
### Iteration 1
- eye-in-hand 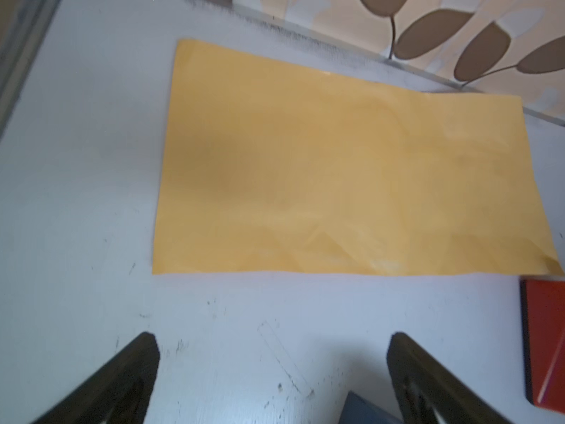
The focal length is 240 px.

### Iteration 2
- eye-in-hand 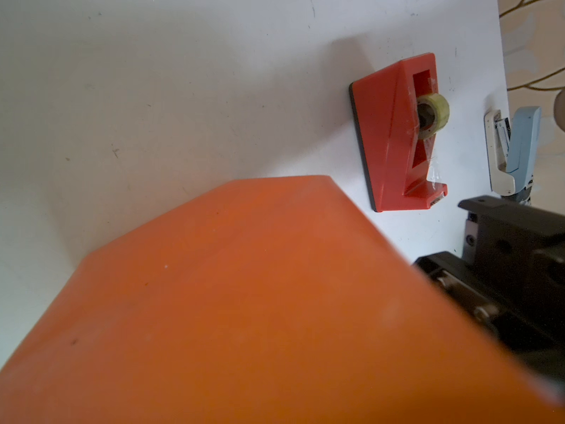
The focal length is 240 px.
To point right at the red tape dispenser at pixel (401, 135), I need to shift 13.7 cm to the right and 4.4 cm up.
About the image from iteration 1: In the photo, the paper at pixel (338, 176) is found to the right of the gripper.
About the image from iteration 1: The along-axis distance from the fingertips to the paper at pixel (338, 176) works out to 24.5 cm.
